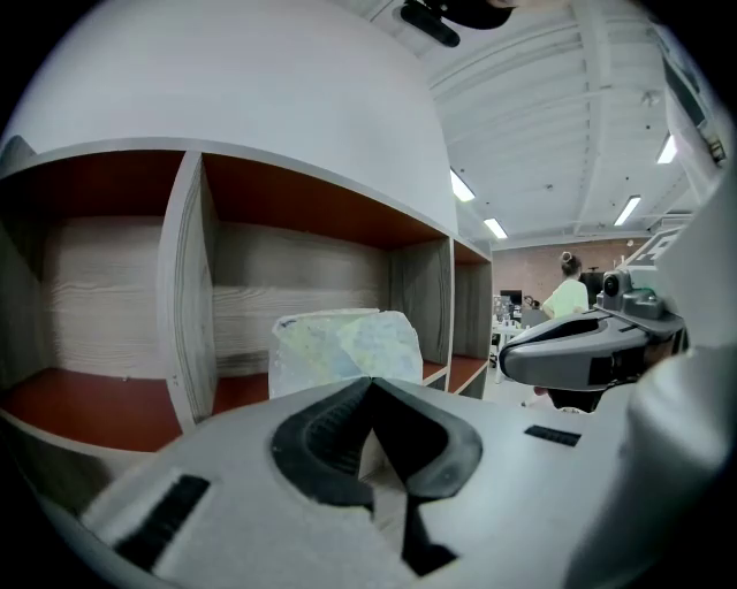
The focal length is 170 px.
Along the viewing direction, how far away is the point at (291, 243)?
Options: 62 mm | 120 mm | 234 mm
234 mm

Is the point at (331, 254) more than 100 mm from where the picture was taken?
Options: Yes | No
Yes

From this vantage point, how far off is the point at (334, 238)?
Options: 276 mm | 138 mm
276 mm

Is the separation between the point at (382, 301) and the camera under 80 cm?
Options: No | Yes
Yes

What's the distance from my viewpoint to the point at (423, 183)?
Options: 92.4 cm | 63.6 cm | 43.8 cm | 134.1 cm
43.8 cm

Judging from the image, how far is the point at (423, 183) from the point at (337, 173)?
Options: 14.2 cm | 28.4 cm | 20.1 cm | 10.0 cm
28.4 cm

